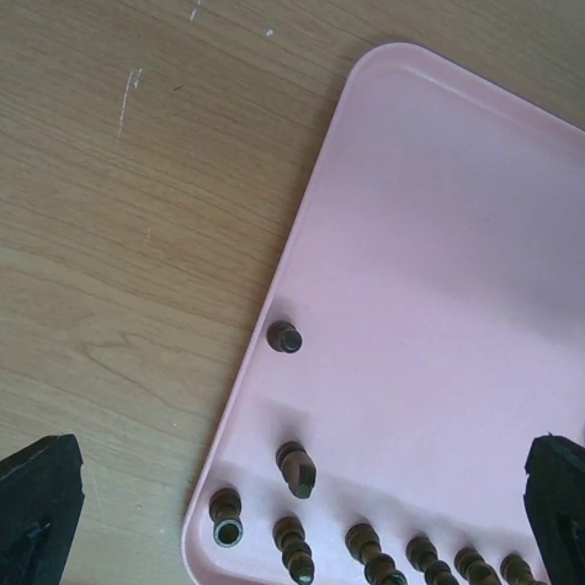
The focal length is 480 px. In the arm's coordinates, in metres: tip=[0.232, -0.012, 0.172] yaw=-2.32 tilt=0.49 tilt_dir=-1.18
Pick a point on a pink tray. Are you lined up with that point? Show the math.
Pink tray: pixel (466, 277)
Going straight down, the gripper lands at: (238, 363)
Offset right in the image ≈ 0.131 m
Offset up in the image ≈ 0.045 m
Image right, in the arm's axes = (cos(yaw), sin(yaw)) = (cos(-2.32), sin(-2.32)) = (-0.681, -0.732)
Image up, in the arm's axes = (-sin(yaw), cos(yaw)) = (0.732, -0.681)
Move = offset right × image right + offset up × image up = 0.131 × (-0.681, -0.732) + 0.045 × (0.732, -0.681) = (-0.056, -0.127) m
Target = tip + move = (0.232, -0.012) + (-0.056, -0.127) = (0.176, -0.139) m
Length of the move = √((-0.056)² + (-0.127)²) = 0.139 m
Lined up (within 0.02 m)? 0.139 ≥ 0.02, so no
